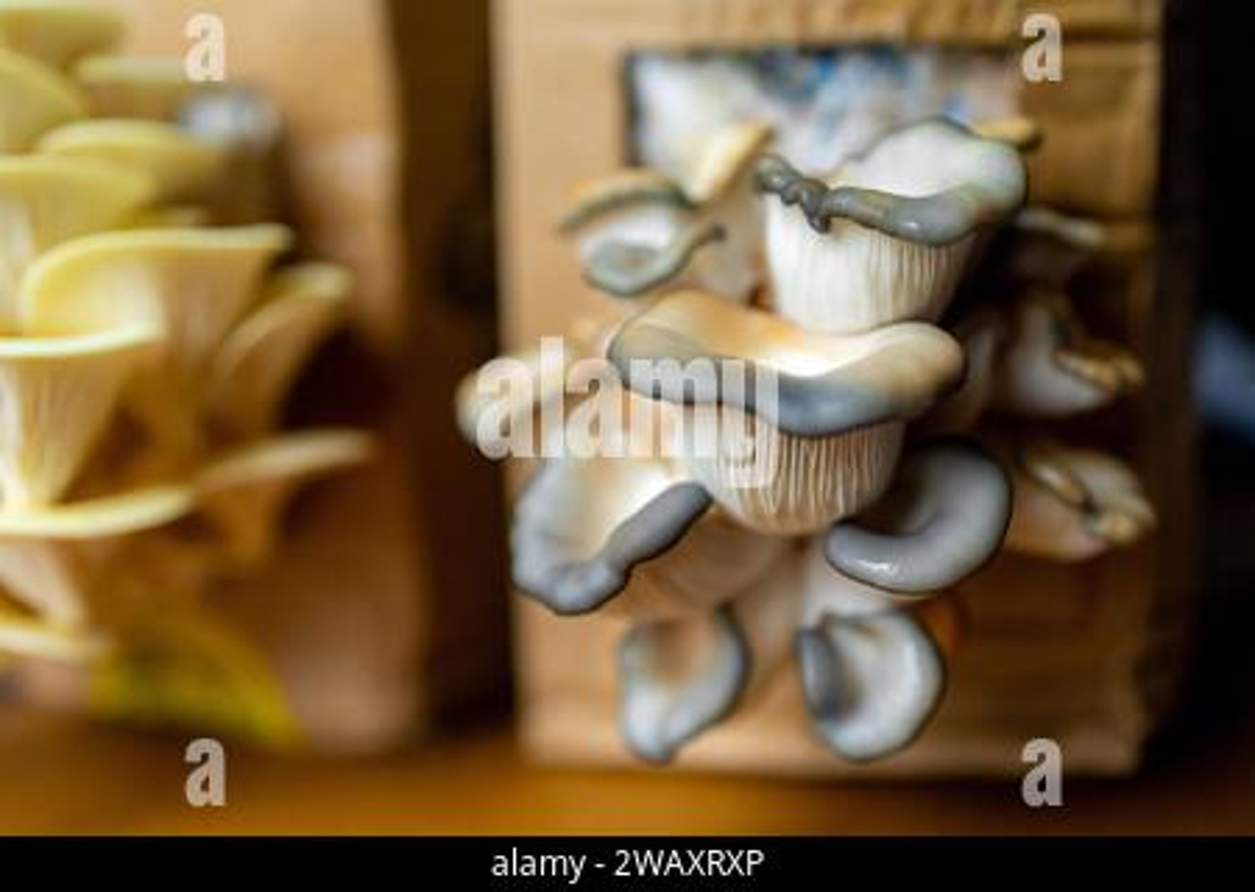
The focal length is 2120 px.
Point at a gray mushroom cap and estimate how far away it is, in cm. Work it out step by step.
Pixel: (771, 374)
Endpoints: (609, 347), (957, 383)
Apparent span = √((957 − 609)² + (383 − 347)²) = 350 px
Real span ≈ 6.8 cm
Distance from the camera = focal length × real span / apparent span = 2120 × 6.8 / 350 = 41.2 cm
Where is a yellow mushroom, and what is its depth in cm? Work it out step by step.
Pixel: (160, 299)
Endpoints: (23, 308), (255, 296)
Apparent span = √((255 − 23)² + (308 − 296)²) = 232 px
Real span ≈ 5.3 cm
Distance from the camera = focal length × real span / apparent span = 2120 × 5.3 / 232 = 48.4 cm
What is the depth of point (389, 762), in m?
0.563
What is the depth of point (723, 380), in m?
0.407
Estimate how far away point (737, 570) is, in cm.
46.7
